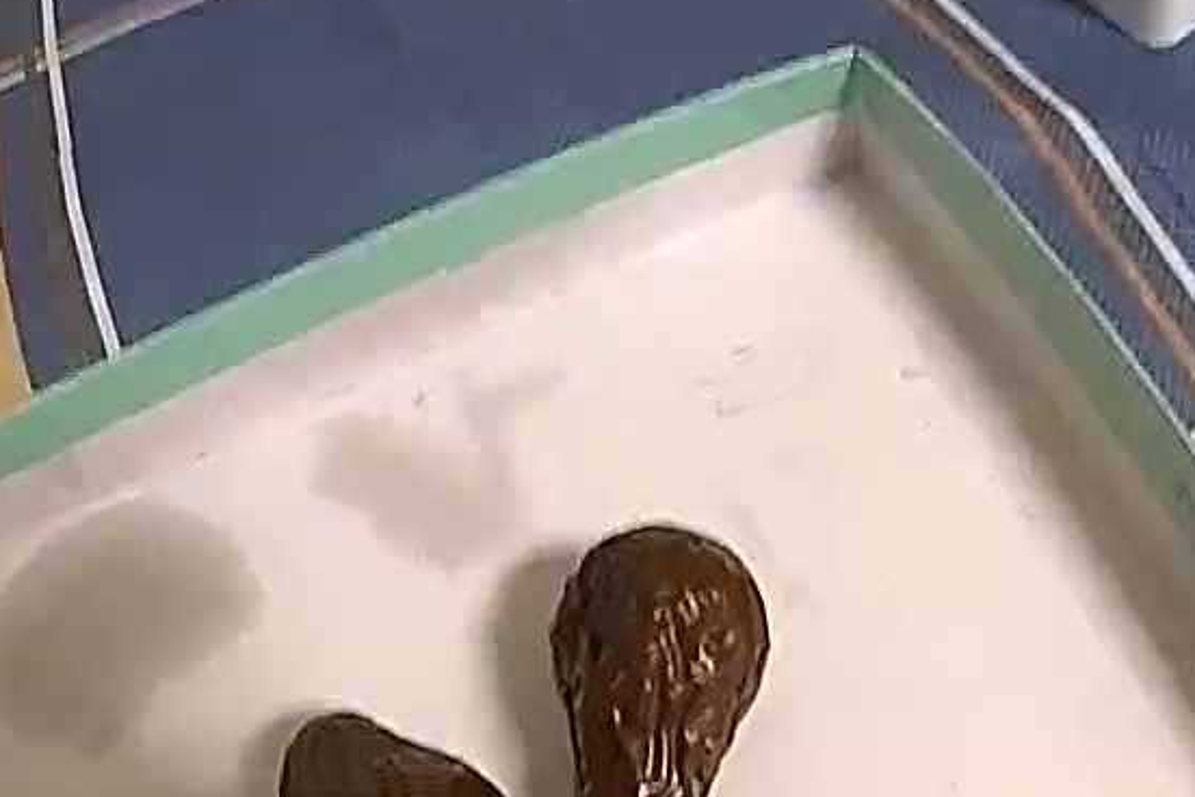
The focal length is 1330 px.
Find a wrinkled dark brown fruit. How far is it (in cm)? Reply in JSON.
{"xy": [657, 642], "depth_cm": 18.4}
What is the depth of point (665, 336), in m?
0.242
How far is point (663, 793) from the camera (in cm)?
18.3
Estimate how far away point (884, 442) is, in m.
0.220
